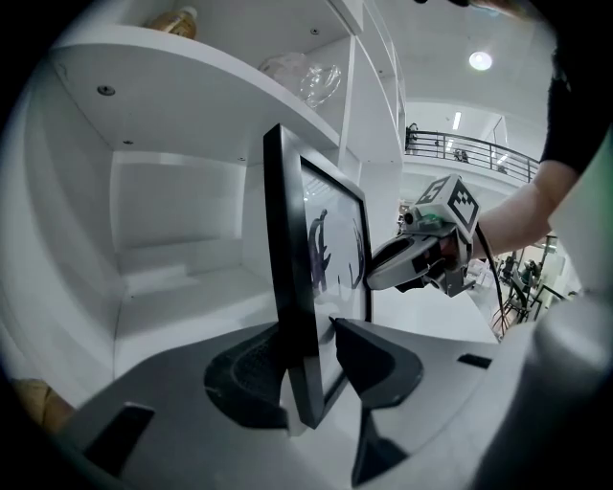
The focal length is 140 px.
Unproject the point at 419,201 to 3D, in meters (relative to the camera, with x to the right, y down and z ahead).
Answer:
(0.164, -0.069, 0.180)

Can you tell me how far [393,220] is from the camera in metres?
0.72

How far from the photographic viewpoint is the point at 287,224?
7.1 centimetres

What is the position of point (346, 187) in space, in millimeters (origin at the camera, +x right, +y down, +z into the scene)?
(34, -55, 124)

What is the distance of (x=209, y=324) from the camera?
6.06 inches

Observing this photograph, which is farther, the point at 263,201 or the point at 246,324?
the point at 263,201

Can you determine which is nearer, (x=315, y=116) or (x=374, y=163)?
(x=315, y=116)

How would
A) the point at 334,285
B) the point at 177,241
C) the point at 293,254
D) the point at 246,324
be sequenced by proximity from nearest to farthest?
the point at 293,254 → the point at 334,285 → the point at 246,324 → the point at 177,241

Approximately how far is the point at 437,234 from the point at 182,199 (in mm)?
400

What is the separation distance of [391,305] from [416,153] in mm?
4929

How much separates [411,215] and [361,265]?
12.1 centimetres

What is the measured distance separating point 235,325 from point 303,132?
0.805ft

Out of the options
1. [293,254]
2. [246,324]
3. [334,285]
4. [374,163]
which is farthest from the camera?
[374,163]

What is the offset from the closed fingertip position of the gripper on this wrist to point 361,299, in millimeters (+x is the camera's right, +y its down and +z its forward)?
(47, 1, 32)

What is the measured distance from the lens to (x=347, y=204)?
0.426 ft

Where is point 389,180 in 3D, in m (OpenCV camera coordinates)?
(0.444, -0.372, 0.697)

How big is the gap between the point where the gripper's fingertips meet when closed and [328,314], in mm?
14

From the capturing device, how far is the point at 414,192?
3699 millimetres

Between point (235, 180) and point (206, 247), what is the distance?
0.521 feet

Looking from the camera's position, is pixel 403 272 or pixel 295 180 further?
pixel 403 272

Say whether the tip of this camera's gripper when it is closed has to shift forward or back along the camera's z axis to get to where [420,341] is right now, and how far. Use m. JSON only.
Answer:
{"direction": "back", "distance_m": 0.059}

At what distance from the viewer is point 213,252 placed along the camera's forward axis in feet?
0.93

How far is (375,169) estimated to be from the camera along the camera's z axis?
73.2 cm

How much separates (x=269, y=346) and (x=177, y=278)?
10.69 inches

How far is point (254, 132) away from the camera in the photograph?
5.21 inches

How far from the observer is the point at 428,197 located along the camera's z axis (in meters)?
0.16

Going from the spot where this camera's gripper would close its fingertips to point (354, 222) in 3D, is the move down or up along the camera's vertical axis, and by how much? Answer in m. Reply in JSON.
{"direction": "up", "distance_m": 0.078}
